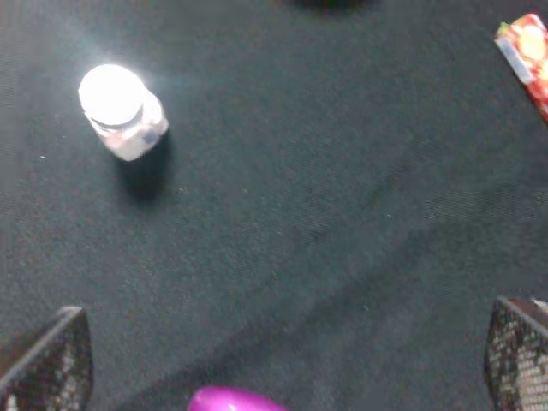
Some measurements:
Tell me the distance between the camera and the red candy tube at 527,56.
Options: 39.0 centimeters | 25.4 centimeters
39.0 centimeters

Determine the distance from the point at 156,239 to the point at 270,150.
Options: 33.2 centimeters | 18.1 centimeters | 9.9 centimeters | 60.6 centimeters
9.9 centimeters

For this image, determine the depth of the point at 379,179.
Options: 37.4 centimeters | 26.2 centimeters
37.4 centimeters

